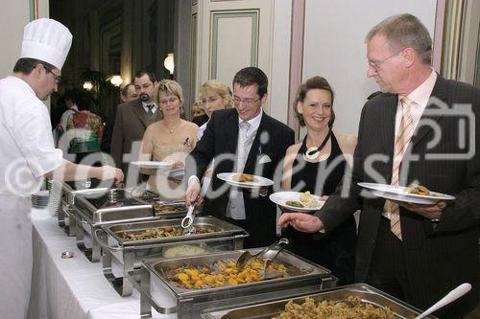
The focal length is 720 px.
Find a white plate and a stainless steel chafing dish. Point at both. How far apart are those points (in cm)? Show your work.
White plate: pixel (402, 195), depth: about 224.9 cm
Stainless steel chafing dish: pixel (161, 245), depth: about 264.2 cm
Gap across the image: about 82.4 cm
Depth gap = 264.2 - 224.9 = 39.3 cm
Total distance = sqrt(gap across the image^2 + depth gap^2) = sqrt(82.4^2 + 39.3^2) = 91.3 cm
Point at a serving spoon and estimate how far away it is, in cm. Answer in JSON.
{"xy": [446, 299], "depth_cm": 199.0}
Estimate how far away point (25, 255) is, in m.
3.241
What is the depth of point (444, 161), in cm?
244.1
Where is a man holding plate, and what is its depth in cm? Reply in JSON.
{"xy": [241, 155], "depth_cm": 349.2}
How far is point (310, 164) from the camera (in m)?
3.250
